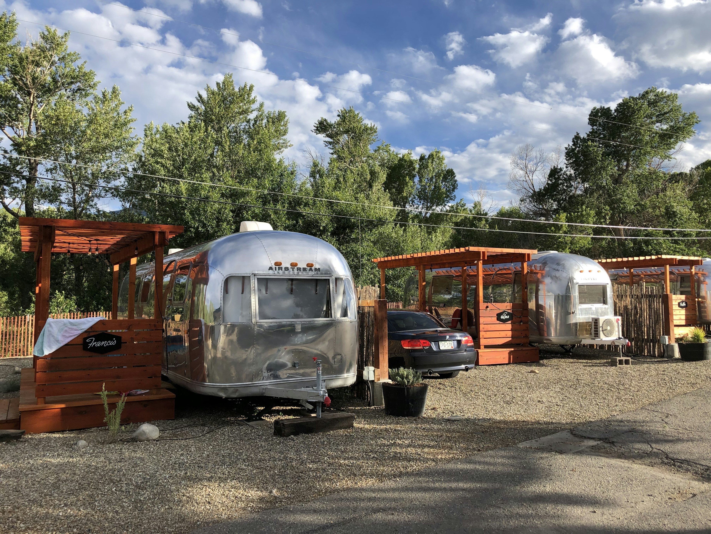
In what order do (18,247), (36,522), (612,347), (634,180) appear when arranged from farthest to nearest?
(634,180) → (18,247) → (612,347) → (36,522)

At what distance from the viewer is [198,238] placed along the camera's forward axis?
24469 mm

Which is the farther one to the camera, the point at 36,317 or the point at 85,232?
the point at 85,232

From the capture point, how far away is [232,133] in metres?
36.8

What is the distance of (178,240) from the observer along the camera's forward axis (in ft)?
82.6

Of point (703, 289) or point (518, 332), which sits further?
point (703, 289)

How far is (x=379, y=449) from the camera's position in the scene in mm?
6203

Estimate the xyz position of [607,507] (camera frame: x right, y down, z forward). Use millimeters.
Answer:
(2044, 1951, 4414)

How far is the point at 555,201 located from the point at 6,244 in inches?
1504

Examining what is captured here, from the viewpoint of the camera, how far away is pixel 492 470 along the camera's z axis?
17.6 feet

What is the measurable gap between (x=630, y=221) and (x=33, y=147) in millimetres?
38089

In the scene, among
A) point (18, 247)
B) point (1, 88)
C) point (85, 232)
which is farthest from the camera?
point (18, 247)

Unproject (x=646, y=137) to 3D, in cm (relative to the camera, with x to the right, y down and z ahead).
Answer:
(2258, -1005, 4222)

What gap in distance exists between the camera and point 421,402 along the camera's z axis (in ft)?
26.1

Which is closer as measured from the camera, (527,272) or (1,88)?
(527,272)

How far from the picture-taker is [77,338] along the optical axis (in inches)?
295

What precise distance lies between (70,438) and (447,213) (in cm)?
4042

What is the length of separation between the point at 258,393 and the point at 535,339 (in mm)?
9891

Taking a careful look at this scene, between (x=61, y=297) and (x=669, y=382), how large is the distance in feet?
71.5

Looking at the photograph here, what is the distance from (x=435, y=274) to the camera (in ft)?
64.0

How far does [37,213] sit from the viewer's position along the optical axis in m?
27.0

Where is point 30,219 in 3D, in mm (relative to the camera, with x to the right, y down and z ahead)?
(-4551, -663, 7625)

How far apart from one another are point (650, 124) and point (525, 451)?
4457cm
